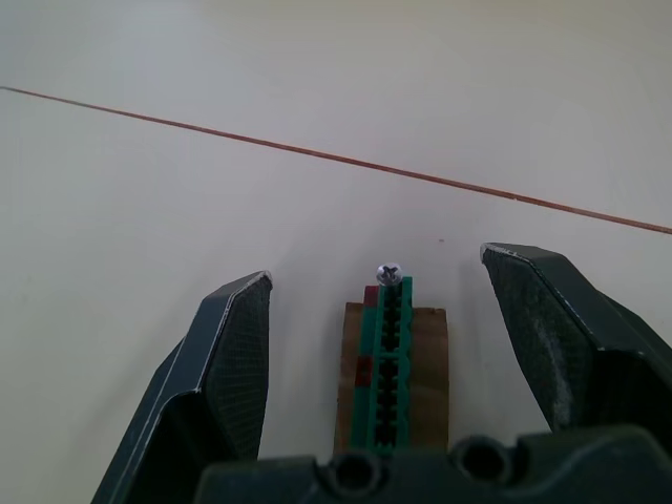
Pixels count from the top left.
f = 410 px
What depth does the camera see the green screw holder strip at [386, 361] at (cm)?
about 9.2 cm
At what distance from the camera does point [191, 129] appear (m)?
about 0.174 m
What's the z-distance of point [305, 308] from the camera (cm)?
about 11.5 cm
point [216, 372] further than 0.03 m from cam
yep
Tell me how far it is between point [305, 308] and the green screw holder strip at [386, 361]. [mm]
about 32 mm
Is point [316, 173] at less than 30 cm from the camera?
yep
